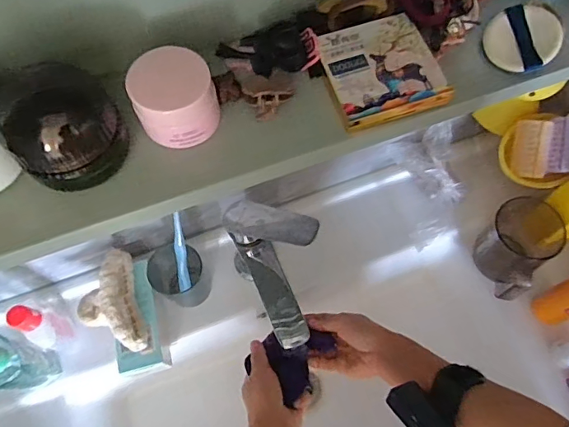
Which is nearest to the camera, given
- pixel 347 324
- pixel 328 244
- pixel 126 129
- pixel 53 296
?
pixel 126 129

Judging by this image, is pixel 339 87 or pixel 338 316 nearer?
pixel 339 87

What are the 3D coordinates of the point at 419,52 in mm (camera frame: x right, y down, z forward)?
(95, -112, 327)

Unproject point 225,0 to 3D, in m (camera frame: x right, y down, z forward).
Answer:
(-0.039, -0.143, 0.326)

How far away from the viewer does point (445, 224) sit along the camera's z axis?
63.1 cm

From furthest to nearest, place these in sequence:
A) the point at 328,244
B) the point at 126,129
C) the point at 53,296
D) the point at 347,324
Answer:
the point at 328,244
the point at 53,296
the point at 347,324
the point at 126,129

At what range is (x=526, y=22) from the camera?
336 mm

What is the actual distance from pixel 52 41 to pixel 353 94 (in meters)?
0.189

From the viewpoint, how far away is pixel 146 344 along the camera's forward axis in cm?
54.3

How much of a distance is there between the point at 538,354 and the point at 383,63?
461 millimetres

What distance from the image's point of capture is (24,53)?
0.297m

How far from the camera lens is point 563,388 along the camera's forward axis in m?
0.562

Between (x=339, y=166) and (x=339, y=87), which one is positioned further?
(x=339, y=166)

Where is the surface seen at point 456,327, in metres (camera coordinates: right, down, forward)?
(0.244, 0.161, 0.648)

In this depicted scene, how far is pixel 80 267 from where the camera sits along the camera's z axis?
60.2 centimetres

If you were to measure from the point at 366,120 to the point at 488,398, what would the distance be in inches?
11.53

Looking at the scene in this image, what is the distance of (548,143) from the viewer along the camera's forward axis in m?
0.567

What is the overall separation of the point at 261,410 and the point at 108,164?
0.323 metres

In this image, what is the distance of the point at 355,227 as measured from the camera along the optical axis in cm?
69.5

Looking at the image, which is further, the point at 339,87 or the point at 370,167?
the point at 370,167

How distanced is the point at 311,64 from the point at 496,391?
339 mm

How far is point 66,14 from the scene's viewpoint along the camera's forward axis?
0.295m

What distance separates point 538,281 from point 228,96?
0.542m
